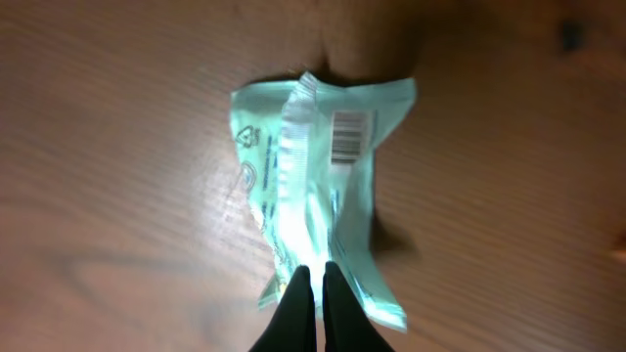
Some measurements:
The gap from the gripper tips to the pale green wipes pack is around 8.2 cm.
